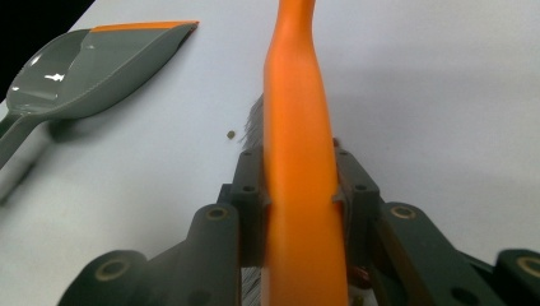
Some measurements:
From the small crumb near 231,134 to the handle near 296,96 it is 10.5 cm.
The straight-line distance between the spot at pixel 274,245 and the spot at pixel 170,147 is 14.5 cm.
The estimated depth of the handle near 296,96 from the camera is 8.2 cm.
